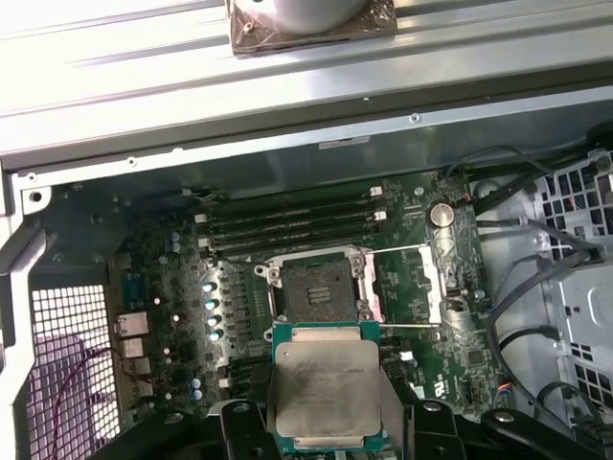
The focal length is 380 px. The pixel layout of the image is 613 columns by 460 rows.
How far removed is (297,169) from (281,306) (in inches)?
4.75

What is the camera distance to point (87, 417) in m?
0.248

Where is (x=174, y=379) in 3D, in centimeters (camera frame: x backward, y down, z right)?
(-31.7, 12.1, -10.8)

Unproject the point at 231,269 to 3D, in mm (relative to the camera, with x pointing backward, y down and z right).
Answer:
(-326, 30, -62)

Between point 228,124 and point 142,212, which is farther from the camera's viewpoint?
point 142,212

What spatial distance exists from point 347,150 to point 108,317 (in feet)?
0.717

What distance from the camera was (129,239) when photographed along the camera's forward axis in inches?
12.99

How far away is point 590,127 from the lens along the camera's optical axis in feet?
0.907

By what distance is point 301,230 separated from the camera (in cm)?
32.7

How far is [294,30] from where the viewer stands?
0.351 m

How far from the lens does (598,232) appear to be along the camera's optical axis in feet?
0.893

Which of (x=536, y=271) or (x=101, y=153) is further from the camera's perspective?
(x=536, y=271)

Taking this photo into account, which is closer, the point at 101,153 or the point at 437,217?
the point at 101,153

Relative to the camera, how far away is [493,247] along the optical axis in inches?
13.29

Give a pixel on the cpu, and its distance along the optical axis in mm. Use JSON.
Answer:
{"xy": [327, 387], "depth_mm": 154}

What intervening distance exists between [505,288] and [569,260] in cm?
8.8

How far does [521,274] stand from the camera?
33.6 centimetres

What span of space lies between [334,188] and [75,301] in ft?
0.699
